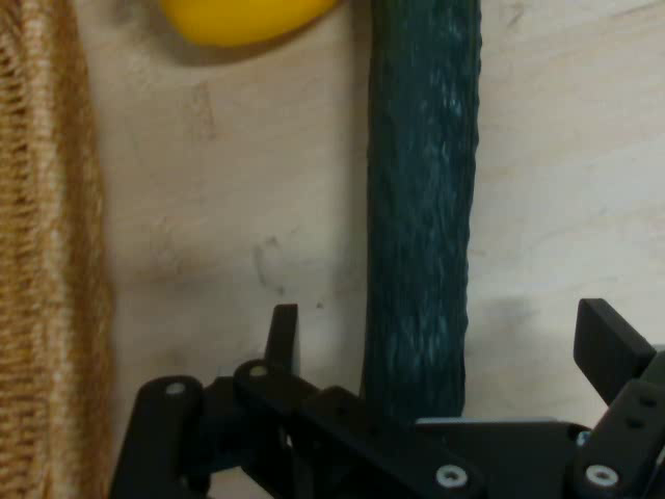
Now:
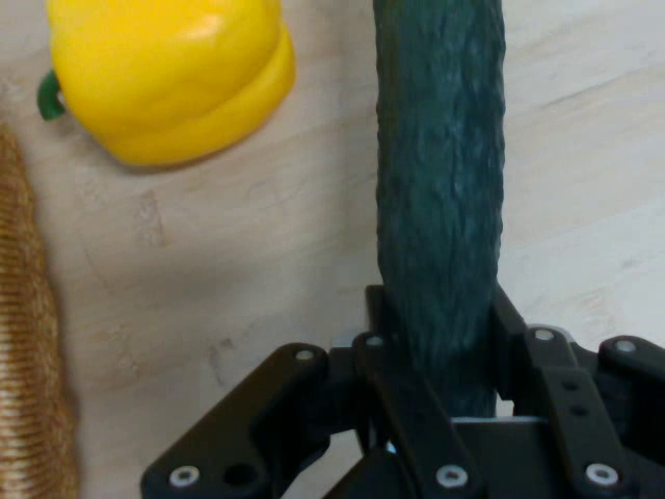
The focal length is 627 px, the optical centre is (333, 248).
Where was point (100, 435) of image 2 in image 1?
[136, 327]
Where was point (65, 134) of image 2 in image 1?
[122, 20]
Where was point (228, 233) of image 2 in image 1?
[280, 130]
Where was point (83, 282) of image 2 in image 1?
[129, 172]
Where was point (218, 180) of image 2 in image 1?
[274, 75]
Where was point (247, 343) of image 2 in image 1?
[293, 243]
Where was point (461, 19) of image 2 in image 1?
out of view
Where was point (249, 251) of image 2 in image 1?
[301, 149]
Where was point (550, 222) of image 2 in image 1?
[619, 135]
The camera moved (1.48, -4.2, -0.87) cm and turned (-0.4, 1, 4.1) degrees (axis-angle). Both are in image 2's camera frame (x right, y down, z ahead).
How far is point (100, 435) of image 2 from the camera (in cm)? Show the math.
Match in image 1: (136, 327)
Lens distortion: small
With the camera's turn undone = (136, 327) rotated by (0.4, -1, -4.1) degrees = (130, 337)
Shift in y = 337 − 435 = -98 px
Pixels from centre = 337 − 248 = 89 px
Depth = (focal length × move down − pixels from centre × move ahead) / shift = (627 × (-4.2) − 89 × (-0.87)) / (-98) = (-2633.4 − (-77.43)) / (-98) = -2555.97 / (-98) = 26.1 cm
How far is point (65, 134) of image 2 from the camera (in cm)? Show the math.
Match in image 1: (122, 20)
Lens distortion: small
With the camera's turn undone = (122, 20) rotated by (0.4, -1, -4.1) degrees = (93, 30)
Shift in y = 30 − 134 = -104 px
Pixels from centre = 30 − 248 = -218 px
Depth = (focal length × move down − pixels from centre × move ahead) / shift = (627 × (-4.2) − (-218) × (-0.87)) / (-104) = (-2633.4 − 189.66) / (-104) = -2823.06 / (-104) = 27.1 cm
